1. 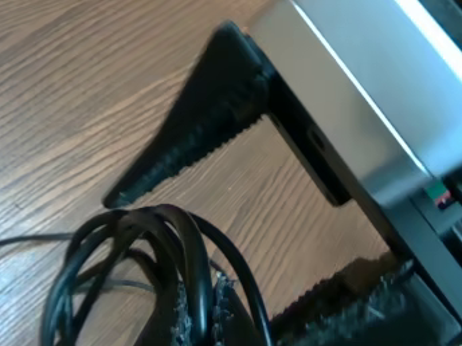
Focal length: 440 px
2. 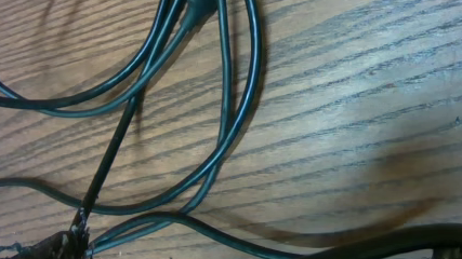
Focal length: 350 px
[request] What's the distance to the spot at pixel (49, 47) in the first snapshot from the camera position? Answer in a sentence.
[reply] The distance between the lens and the spot at pixel (49, 47) in the first snapshot is 42.2 cm.
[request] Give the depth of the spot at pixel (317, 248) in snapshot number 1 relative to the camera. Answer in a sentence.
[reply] Judging by eye, the spot at pixel (317, 248) in snapshot number 1 is 49.0 cm from the camera.
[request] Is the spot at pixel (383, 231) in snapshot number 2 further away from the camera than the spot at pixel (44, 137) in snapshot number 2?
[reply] No
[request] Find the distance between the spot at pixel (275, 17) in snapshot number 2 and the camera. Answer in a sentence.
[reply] Relative to the camera, the spot at pixel (275, 17) in snapshot number 2 sits at a depth of 15.5 cm.
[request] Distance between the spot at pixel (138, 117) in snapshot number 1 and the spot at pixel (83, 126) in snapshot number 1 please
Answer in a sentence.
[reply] The spot at pixel (138, 117) in snapshot number 1 and the spot at pixel (83, 126) in snapshot number 1 sit about 5.9 cm from each other.
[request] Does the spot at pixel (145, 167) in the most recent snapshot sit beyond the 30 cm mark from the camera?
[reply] No
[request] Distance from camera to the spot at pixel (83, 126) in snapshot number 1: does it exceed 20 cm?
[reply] Yes
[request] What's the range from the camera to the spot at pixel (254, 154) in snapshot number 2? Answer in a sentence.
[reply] Looking through the camera, the spot at pixel (254, 154) in snapshot number 2 is about 16.0 cm away.
